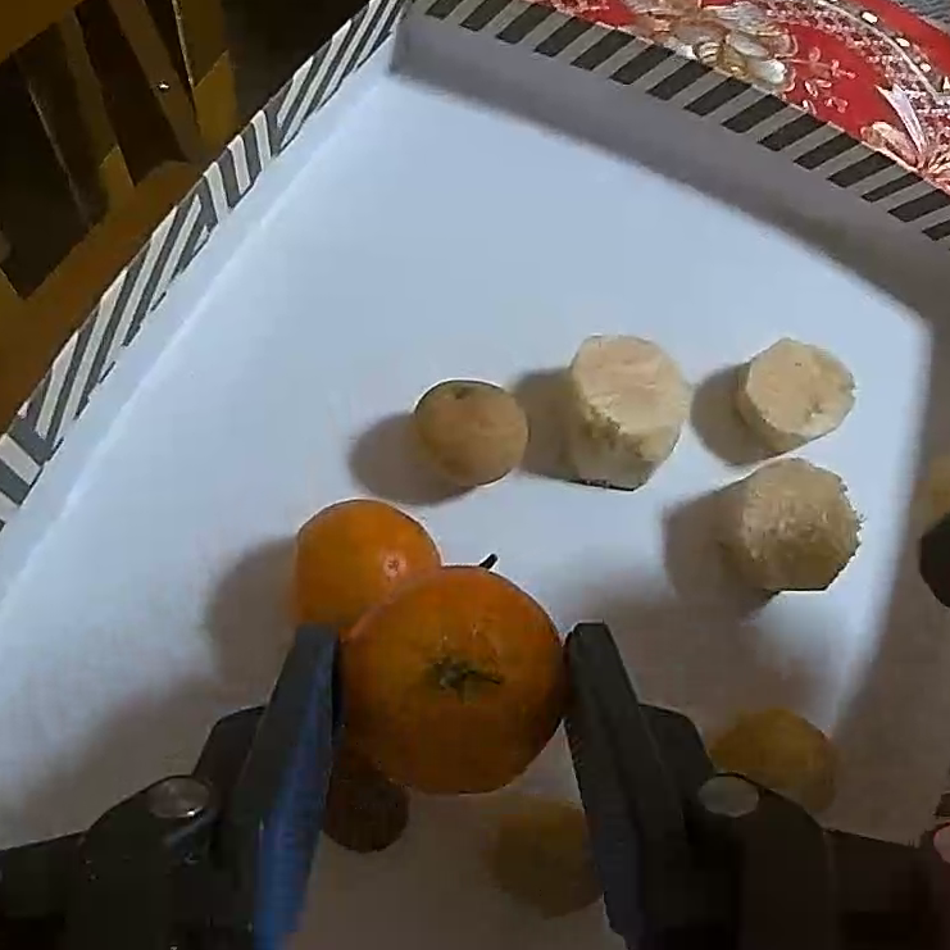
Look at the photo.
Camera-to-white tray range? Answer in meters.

0.228

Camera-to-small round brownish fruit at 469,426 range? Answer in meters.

0.171

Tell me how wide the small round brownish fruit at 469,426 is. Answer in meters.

0.024

